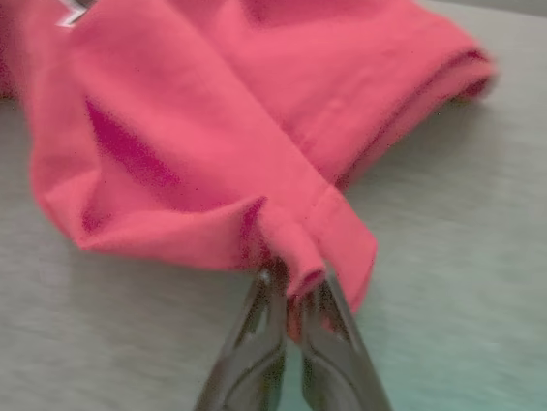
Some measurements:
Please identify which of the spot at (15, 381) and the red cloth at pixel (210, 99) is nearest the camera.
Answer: the spot at (15, 381)
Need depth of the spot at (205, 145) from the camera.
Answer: 5.1 in
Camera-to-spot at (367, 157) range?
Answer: 5.5 in
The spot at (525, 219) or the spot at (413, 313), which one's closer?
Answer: the spot at (413, 313)
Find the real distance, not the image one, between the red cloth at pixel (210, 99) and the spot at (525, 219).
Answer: 3.8 in
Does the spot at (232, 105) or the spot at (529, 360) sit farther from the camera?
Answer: the spot at (232, 105)
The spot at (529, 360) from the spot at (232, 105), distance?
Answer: 3.9 in
